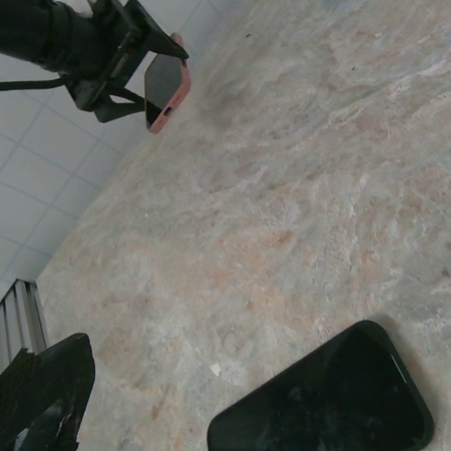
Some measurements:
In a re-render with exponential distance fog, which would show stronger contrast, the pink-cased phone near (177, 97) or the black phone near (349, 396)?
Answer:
The black phone
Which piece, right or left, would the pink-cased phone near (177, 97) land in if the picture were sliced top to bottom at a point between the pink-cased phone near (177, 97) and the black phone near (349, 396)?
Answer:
Left
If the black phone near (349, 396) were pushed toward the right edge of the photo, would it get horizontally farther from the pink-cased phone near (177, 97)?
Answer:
Yes
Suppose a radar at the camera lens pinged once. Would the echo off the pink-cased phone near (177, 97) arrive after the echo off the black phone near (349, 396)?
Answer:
Yes
